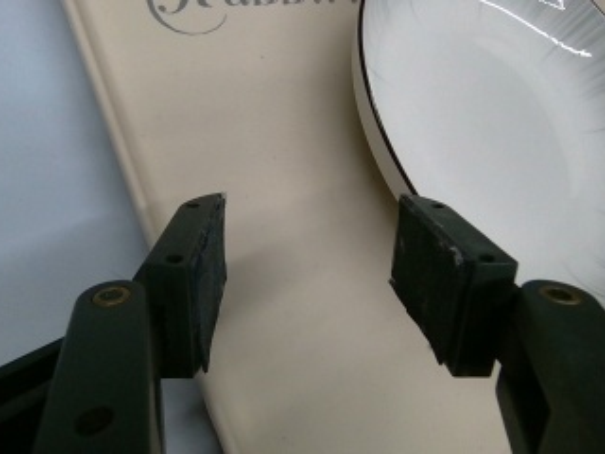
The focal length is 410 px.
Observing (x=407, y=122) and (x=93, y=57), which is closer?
(x=93, y=57)

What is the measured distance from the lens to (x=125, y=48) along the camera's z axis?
5.17 inches

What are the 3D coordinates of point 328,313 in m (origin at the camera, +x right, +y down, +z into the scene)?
(0.008, 0.028, 0.136)

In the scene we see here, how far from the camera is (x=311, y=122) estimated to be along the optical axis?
154mm

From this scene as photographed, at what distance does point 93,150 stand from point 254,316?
0.07 meters

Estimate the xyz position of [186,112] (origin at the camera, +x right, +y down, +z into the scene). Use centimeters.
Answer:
(-3.8, -3.8, 13.4)

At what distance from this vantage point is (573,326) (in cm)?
6.5

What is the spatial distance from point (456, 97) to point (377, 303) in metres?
0.11

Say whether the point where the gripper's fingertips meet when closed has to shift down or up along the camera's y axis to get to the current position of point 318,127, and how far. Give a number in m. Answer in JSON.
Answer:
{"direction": "up", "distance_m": 0.039}

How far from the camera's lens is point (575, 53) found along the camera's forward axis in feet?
0.73

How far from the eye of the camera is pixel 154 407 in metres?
0.05

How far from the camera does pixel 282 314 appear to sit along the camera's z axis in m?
0.13

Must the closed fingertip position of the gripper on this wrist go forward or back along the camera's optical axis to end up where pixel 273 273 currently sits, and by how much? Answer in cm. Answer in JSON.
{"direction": "forward", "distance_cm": 1.9}

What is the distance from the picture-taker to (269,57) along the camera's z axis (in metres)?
0.15

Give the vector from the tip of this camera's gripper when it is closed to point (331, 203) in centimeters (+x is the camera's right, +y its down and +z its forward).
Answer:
(0.6, -1.1, 3.7)

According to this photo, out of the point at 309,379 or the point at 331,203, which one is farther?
the point at 331,203

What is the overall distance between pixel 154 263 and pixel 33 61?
94 mm

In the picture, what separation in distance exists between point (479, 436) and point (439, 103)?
137 mm

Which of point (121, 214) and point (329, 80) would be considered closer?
point (121, 214)

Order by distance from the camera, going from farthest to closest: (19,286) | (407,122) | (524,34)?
(524,34) > (407,122) > (19,286)

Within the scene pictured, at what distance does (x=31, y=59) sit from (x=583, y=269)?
0.23 metres

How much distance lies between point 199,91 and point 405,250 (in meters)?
0.09

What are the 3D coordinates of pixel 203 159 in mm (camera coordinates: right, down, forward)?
(-32, -22, 131)

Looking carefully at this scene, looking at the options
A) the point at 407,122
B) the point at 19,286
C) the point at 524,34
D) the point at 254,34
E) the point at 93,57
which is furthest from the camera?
the point at 524,34

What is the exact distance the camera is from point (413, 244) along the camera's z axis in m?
0.10

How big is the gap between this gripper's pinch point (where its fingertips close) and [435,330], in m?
0.04

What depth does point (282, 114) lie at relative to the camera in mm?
150
